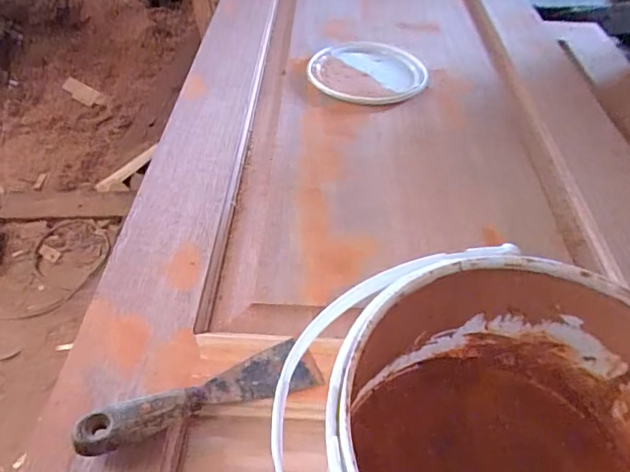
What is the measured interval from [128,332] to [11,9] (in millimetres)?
2621

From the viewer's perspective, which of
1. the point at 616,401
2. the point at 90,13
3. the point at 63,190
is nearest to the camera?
the point at 616,401

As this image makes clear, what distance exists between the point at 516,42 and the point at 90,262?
5.061 feet

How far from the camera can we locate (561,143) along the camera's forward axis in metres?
0.67

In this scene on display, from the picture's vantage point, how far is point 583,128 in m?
0.70

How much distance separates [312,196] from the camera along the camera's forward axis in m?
0.59

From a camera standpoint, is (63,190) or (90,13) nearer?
(63,190)

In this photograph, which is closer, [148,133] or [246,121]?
[246,121]

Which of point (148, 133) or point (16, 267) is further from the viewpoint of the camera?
point (148, 133)

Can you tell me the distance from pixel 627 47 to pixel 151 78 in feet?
6.04

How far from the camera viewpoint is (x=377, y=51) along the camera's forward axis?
32.39 inches

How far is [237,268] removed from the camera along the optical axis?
0.51 metres

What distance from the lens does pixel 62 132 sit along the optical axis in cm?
222.3

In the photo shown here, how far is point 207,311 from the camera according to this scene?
0.46 meters

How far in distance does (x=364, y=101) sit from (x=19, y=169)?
6.342 feet

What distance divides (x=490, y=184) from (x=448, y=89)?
9.70 inches

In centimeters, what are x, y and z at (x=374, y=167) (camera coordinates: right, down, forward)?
(7.4, -8.5, 62.1)

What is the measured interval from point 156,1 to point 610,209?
94.13 inches

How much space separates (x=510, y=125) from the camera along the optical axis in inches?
26.29

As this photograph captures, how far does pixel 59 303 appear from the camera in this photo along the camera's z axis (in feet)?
5.62

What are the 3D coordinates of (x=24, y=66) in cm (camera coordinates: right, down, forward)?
(-136.4, -79.8, 235.4)

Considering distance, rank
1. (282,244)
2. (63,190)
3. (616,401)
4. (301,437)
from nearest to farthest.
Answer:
(616,401)
(301,437)
(282,244)
(63,190)

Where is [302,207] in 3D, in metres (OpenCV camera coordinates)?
(-0.015, -0.032, 0.572)
